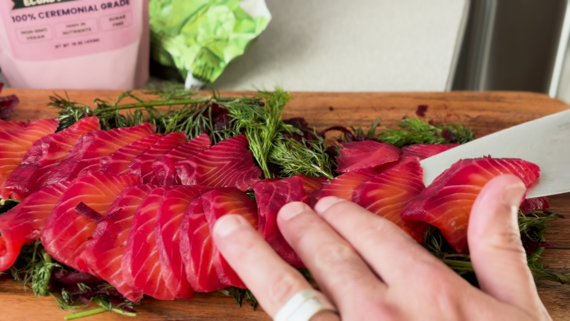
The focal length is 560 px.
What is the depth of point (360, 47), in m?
0.508
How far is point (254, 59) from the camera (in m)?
0.498
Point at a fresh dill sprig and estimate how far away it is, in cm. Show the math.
Pixel: (425, 133)
Opposite edges: (376, 135), (472, 133)
Span in the image = sqrt((472 - 376)**2 + (135 - 133)**2) = 96 px
Real span ~ 6.2 cm
Depth = focal length * real span / span in the image = 560 * 6.2 / 96 = 36.2 cm
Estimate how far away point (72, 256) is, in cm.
26.9
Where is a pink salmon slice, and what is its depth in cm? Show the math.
Pixel: (462, 194)
Opposite edges: (405, 218), (521, 160)
Span in the image = sqrt((521 - 405)**2 + (218 - 160)**2) = 130 px
Real span ~ 6.3 cm
Depth = focal length * real span / span in the image = 560 * 6.3 / 130 = 27.1 cm
